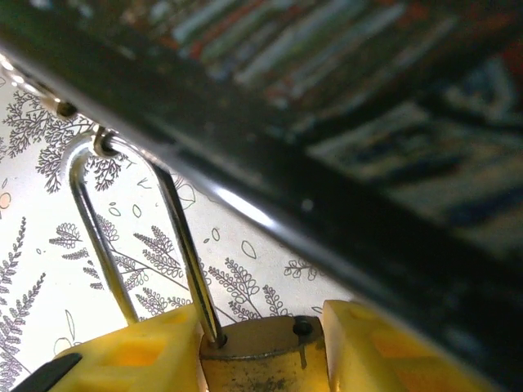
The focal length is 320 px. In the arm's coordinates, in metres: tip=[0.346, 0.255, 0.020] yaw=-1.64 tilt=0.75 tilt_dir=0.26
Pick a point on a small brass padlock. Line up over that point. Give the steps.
Small brass padlock: at (271, 354)
Going straight down, the gripper lands at: (267, 317)
Gap right in the image ≈ 0.005 m
Gap up in the image ≈ -0.007 m
Image right, in the arm's axes = (cos(yaw), sin(yaw)) = (cos(-1.64), sin(-1.64)) = (-0.069, -0.998)
Image up, in the arm's axes = (-sin(yaw), cos(yaw)) = (0.998, -0.069)
Move = gap right × image right + gap up × image up = 0.005 × (-0.069, -0.998) + (-0.007) × (0.998, -0.069) = (-0.007, -0.005) m
Target = tip + move = (0.346, 0.255) + (-0.007, -0.005) = (0.339, 0.250) m
Distance to move = √((-0.007)² + (-0.005)²) = 0.009 m
Lined up to begin with (within 0.02 m)? 0.009 < 0.02, so yes
